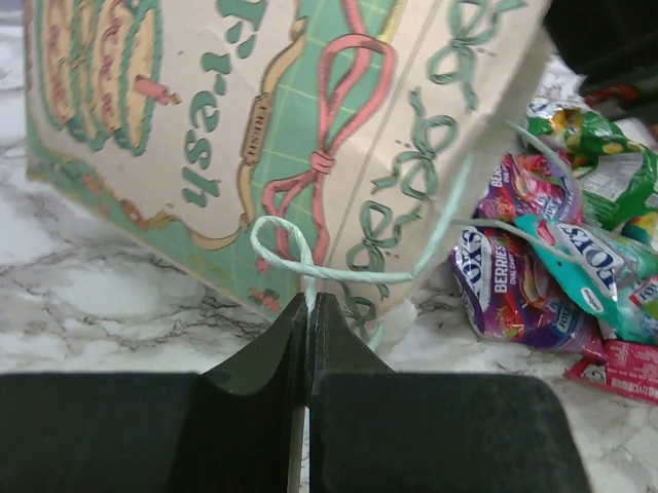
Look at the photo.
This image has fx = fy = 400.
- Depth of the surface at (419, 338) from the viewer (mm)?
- 363 millimeters.
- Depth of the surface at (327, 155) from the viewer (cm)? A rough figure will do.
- 14 centimeters.
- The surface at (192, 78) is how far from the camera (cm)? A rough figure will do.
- 16 centimeters.
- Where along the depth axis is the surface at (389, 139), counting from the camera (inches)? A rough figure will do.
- 5 inches.
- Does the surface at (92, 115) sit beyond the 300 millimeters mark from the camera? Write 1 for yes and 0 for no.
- 0
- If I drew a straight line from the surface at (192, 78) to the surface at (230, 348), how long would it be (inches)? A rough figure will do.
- 9 inches.
